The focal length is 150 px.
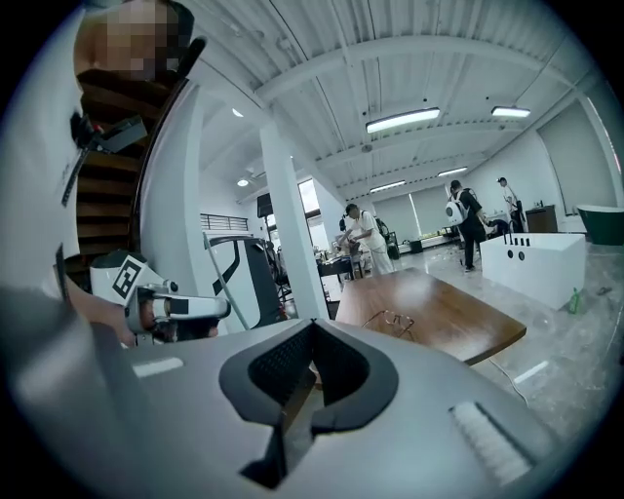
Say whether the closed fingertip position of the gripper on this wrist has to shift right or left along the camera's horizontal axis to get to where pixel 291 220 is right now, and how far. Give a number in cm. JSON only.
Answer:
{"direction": "left", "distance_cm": 20.9}

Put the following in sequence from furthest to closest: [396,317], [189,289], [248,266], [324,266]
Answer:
[324,266]
[248,266]
[189,289]
[396,317]

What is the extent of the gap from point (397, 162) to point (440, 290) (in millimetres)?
4161

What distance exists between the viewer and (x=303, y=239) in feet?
4.519

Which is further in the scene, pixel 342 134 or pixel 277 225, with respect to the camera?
pixel 342 134

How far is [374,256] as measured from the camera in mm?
2213

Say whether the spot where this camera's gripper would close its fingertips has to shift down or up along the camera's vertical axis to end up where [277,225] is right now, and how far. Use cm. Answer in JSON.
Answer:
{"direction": "up", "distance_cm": 26.2}

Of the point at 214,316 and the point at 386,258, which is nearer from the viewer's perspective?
the point at 214,316

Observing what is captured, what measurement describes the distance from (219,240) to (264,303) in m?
0.691

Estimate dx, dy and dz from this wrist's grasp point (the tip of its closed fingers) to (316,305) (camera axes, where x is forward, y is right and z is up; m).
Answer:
(1.213, 0.029, -0.497)

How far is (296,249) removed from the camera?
53.35 inches

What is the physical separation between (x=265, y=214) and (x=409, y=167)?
4.416m

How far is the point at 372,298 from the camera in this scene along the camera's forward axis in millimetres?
752

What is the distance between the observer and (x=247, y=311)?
111.3cm

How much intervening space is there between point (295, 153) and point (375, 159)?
222.0cm

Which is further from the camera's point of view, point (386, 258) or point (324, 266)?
point (386, 258)

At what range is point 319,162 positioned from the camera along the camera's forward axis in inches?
113.32

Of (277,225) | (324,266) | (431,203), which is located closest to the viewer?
(277,225)

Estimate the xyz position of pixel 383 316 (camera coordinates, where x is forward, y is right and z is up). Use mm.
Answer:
(545, 289, -289)

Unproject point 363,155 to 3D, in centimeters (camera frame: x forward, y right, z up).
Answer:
(266.2, 100.9, 188.0)

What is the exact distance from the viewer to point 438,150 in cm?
272.2

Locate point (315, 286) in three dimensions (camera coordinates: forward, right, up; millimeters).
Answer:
(1371, 13, -374)

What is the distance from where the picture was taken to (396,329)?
0.432m

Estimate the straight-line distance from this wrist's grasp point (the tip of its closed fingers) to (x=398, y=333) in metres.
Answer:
0.476

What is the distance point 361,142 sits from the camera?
249.2cm

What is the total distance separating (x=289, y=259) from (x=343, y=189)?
13.252 ft

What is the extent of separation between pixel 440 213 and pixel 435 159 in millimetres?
1714
